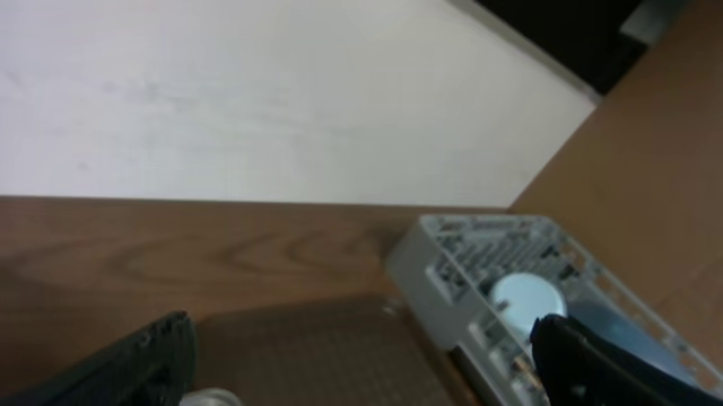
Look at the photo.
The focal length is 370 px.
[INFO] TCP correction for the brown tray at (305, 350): Left 65 millimeters and down 251 millimeters
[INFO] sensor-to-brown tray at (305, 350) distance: 403 millimeters
